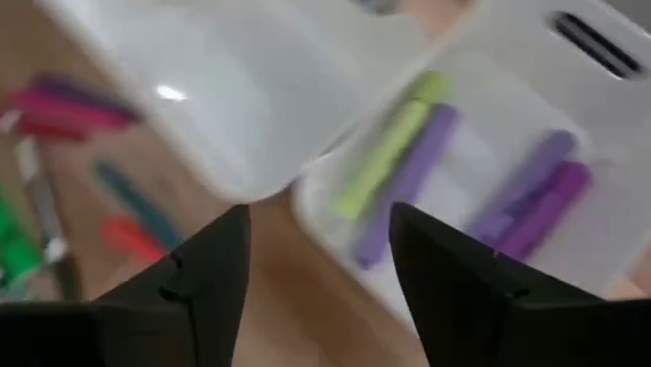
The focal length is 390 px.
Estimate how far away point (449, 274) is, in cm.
7.3
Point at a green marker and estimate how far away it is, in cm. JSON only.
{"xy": [430, 87], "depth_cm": 26.2}
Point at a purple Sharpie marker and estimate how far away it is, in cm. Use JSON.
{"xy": [521, 189], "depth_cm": 24.4}
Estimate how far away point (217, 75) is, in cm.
28.5
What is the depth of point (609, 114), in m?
0.240
